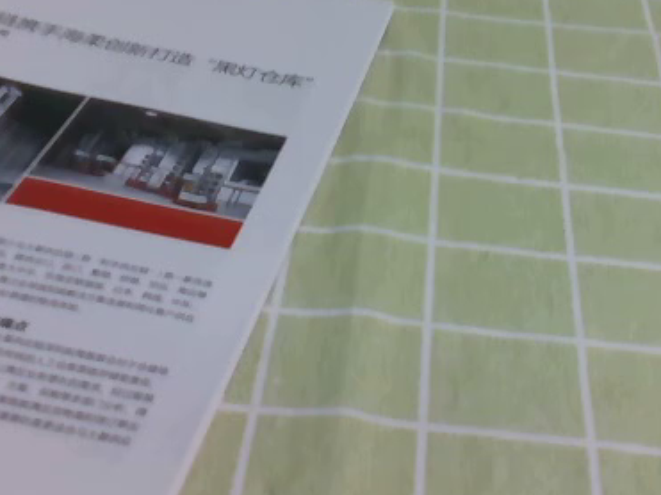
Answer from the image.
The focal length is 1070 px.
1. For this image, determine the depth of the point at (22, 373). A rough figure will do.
0.31 m
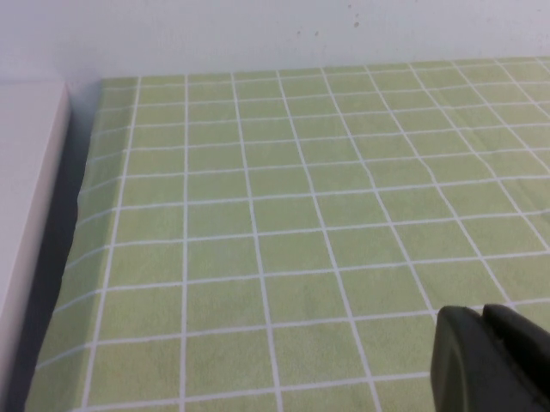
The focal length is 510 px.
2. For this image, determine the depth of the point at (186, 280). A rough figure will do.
0.31 m
